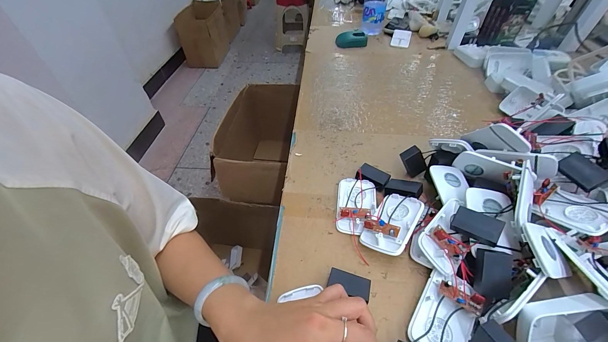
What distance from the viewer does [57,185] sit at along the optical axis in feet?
0.612

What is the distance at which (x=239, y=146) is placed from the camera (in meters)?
1.545

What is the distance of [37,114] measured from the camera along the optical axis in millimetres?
188

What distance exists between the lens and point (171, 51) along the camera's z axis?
2298mm

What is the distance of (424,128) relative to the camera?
0.519 meters

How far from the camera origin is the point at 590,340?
239 mm

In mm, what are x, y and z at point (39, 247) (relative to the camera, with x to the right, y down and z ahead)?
(-177, 51, 172)

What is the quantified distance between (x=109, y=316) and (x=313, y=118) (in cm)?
44.7

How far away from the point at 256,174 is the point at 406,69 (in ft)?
2.055

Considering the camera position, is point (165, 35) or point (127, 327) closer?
point (127, 327)

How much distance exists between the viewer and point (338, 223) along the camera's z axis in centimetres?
36.3

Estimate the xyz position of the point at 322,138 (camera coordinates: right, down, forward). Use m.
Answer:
(0.036, -0.064, 0.502)

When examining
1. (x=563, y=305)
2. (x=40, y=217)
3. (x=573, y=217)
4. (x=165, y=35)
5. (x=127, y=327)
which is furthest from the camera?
(x=165, y=35)

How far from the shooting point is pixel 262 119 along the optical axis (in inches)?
57.91

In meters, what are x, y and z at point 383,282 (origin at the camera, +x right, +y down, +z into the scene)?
(0.098, 0.138, 0.319)

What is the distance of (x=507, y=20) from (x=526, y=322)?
2.908ft

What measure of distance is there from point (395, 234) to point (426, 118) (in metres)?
0.332

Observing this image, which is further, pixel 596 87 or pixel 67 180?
pixel 596 87

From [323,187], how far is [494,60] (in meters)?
0.618

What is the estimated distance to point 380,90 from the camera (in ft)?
2.040

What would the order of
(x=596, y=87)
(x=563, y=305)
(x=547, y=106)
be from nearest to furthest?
(x=563, y=305) < (x=547, y=106) < (x=596, y=87)

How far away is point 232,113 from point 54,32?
1.194m

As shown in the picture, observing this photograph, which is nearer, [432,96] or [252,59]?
[432,96]
